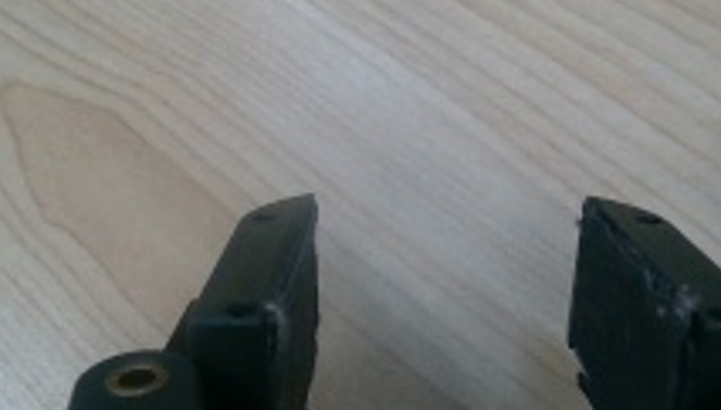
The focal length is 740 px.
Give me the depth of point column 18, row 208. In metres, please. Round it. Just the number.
0.13

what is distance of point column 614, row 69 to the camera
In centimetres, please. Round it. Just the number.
14

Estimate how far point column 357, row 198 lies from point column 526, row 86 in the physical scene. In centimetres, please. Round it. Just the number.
4

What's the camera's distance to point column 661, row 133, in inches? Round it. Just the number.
5

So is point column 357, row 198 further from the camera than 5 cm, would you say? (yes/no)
yes

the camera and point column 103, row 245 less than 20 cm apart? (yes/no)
yes

